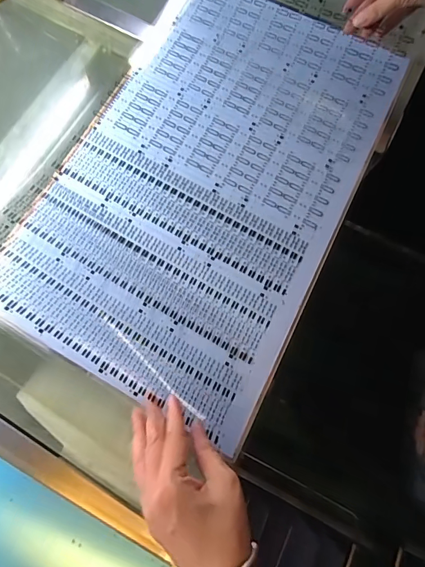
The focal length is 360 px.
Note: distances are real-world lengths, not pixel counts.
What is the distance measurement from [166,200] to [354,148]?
24.3 cm

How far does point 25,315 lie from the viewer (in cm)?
33.7

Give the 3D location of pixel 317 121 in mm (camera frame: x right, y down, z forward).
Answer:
(133, -207, 444)

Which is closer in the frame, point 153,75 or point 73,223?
point 73,223

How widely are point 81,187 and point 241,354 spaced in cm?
26.4

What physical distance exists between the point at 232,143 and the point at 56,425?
36.9cm

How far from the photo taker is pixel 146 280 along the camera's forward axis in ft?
1.301

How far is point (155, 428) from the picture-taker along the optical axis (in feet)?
1.100

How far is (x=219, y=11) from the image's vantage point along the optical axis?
17.95 inches

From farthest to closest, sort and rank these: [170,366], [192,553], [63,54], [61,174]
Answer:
1. [63,54]
2. [61,174]
3. [170,366]
4. [192,553]

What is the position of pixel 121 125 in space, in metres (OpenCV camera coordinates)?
(-0.116, -0.202, 0.429)

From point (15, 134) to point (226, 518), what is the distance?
1.520ft

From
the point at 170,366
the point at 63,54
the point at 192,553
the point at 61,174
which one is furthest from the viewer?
the point at 63,54

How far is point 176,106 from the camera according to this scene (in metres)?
0.437

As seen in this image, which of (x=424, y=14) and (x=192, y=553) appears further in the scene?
(x=424, y=14)

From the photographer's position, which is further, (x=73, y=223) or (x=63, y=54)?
(x=63, y=54)

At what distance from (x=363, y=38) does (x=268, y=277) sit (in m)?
0.336

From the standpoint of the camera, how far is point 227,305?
0.402 m

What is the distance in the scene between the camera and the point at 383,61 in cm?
42.8

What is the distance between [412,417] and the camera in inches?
45.43

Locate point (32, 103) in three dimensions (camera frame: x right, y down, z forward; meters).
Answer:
(-0.240, -0.241, 0.438)

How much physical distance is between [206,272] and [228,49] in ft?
1.013

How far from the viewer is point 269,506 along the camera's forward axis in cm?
83.1
